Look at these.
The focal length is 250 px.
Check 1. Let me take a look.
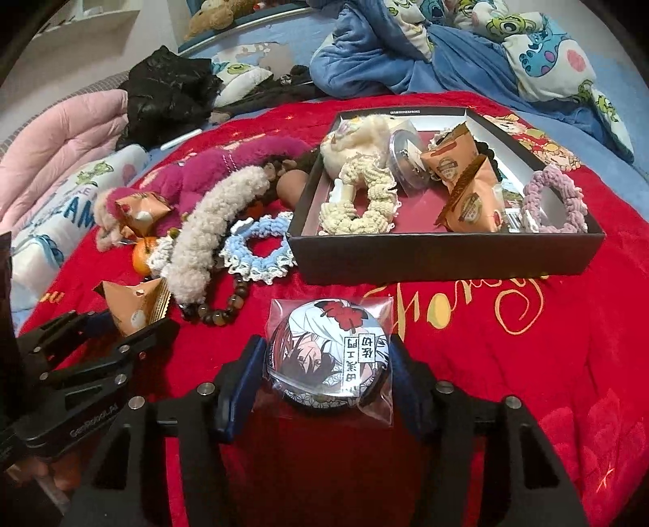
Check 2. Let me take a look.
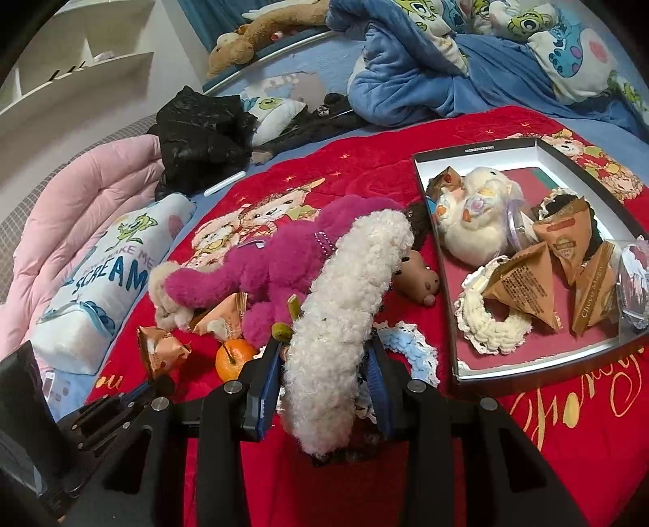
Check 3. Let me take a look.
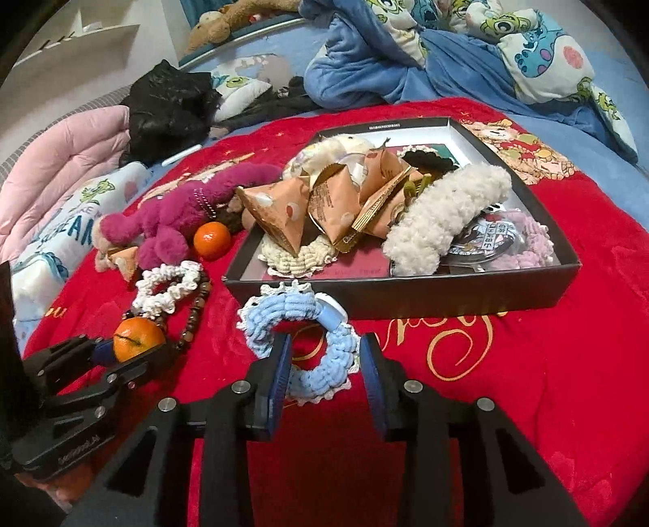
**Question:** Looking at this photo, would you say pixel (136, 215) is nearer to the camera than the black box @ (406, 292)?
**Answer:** No

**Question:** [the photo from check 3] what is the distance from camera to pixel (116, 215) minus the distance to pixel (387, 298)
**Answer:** 0.106 metres

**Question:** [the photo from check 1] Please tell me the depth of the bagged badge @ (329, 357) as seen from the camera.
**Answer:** 0.105 metres

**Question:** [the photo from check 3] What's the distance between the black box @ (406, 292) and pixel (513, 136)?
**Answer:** 0.431 metres

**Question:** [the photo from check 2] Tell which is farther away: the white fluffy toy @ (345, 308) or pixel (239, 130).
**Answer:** Pixel (239, 130)

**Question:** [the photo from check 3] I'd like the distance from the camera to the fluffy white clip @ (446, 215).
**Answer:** 0.117 metres

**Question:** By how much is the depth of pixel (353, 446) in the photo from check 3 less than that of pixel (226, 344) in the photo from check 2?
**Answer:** 0.084 metres

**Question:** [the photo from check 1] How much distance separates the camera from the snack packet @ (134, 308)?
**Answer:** 0.130 metres

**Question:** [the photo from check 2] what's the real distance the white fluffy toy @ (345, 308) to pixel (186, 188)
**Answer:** 0.940 metres

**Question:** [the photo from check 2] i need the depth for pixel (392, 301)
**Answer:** 0.193 metres

